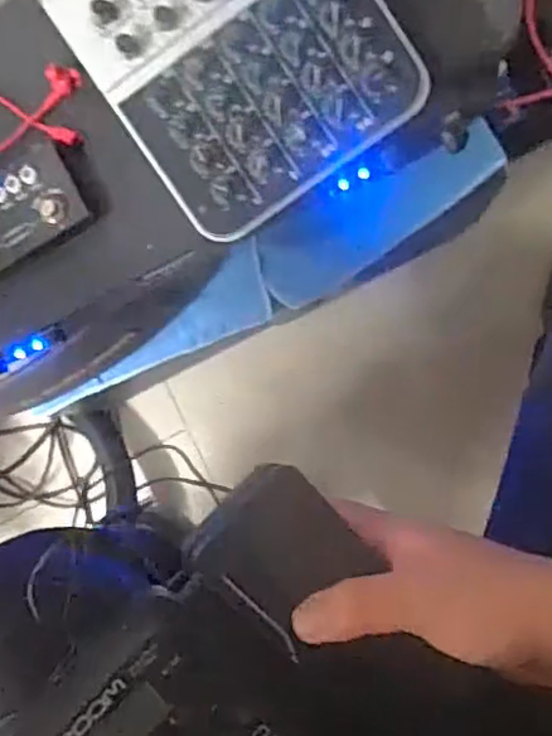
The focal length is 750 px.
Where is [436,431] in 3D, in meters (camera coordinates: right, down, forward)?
(0.194, 0.077, 0.921)

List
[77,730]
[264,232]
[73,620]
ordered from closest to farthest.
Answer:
1. [77,730]
2. [73,620]
3. [264,232]

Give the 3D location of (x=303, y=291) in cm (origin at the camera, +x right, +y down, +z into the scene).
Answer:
(2.6, -7.5, 74.4)

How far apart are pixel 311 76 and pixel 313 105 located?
0.016m

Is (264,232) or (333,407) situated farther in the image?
(333,407)

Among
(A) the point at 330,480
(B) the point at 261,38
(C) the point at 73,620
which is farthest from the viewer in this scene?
(A) the point at 330,480

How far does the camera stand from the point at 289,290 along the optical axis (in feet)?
2.423

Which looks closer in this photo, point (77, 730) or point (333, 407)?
point (77, 730)

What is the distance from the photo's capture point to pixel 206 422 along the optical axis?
37.32 inches

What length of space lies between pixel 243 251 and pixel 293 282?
0.195ft

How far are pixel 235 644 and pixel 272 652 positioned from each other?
0.063 feet

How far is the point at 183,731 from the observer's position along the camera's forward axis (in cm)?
35.0

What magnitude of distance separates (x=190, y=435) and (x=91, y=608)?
22.09 inches

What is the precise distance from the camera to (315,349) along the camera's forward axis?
90.0 cm

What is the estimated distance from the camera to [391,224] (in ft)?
2.405

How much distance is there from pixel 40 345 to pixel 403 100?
0.300 m

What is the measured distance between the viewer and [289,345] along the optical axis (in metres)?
0.901

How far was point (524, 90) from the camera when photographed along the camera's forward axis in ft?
2.774

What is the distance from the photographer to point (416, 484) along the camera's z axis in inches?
35.72

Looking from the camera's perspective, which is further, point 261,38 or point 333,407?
point 333,407

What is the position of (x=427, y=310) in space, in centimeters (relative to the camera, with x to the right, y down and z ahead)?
(18.3, -6.9, 91.9)

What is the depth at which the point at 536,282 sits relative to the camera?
0.906m

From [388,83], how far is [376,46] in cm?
2.3
